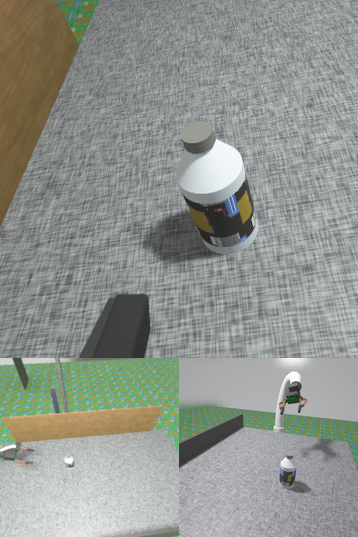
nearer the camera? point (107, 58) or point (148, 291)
point (148, 291)
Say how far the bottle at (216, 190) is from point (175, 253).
5.1 in
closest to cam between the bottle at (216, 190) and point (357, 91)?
the bottle at (216, 190)
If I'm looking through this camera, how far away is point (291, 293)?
15.0 in
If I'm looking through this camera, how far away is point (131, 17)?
38.0 in
